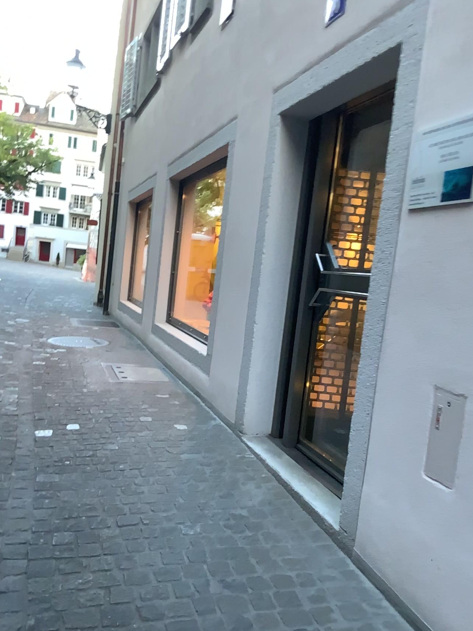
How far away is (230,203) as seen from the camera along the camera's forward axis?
448cm

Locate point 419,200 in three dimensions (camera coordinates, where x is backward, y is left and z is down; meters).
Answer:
(-2.20, -0.69, -0.43)

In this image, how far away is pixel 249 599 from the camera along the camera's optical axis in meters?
2.05

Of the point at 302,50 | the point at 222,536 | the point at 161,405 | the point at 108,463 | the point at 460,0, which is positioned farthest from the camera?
the point at 161,405

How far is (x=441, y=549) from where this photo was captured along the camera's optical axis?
190cm

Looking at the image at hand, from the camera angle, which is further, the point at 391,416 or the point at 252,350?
the point at 252,350

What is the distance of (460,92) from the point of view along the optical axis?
2.01m

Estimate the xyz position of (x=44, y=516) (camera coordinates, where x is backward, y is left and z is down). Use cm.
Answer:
(-252, 82, 86)

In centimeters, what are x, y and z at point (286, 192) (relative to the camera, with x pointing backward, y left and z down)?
(-370, -31, -78)

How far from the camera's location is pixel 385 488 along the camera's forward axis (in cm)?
225

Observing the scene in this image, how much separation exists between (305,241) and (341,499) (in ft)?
5.63

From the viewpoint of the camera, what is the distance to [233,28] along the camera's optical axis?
4837 millimetres

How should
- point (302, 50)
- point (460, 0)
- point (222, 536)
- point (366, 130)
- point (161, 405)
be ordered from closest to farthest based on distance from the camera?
point (460, 0) < point (222, 536) < point (302, 50) < point (366, 130) < point (161, 405)

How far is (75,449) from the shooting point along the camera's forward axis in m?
3.32

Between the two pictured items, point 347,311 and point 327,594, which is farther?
point 347,311

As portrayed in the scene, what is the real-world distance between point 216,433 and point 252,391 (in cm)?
37

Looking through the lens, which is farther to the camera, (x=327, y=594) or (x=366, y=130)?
(x=366, y=130)

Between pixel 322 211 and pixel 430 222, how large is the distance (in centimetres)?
149

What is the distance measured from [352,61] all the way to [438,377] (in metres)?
1.65

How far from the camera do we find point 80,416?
13.0ft

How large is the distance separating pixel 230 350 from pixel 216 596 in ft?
7.39

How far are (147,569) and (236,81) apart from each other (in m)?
3.70

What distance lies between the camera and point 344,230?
3.96m
